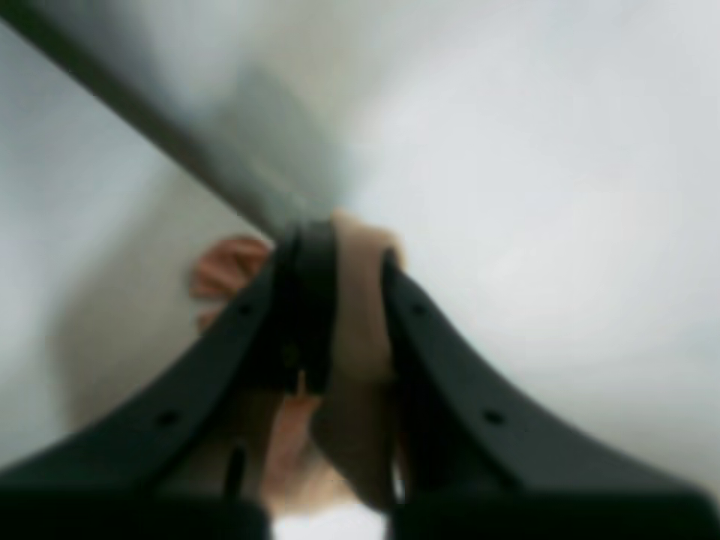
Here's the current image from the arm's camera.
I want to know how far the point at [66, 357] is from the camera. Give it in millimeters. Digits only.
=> 435
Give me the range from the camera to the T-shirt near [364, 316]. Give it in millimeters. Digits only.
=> 96
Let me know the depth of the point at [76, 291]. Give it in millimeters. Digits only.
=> 455
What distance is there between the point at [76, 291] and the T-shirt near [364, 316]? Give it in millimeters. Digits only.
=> 488
